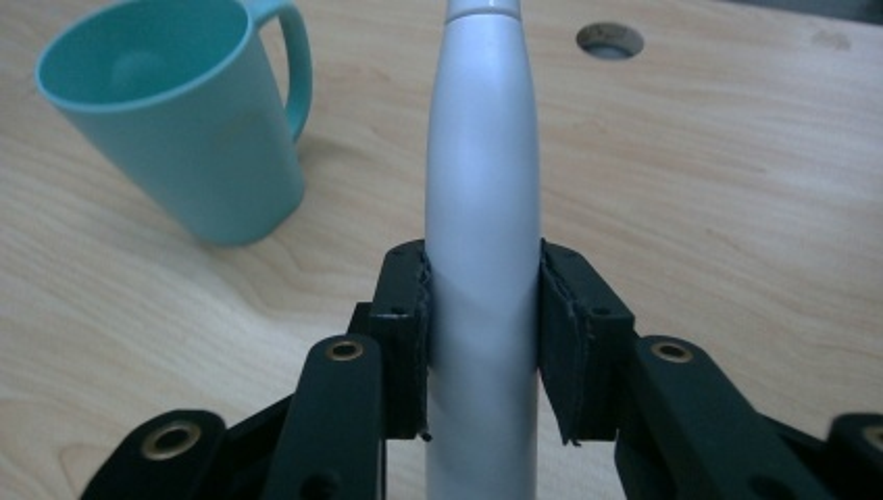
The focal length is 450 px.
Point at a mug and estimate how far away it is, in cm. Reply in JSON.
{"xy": [190, 126], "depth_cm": 18.0}
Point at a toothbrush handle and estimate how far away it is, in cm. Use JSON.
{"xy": [480, 259], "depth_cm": 8.9}
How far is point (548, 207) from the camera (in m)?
0.255
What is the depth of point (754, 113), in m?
0.289
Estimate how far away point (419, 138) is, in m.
0.291
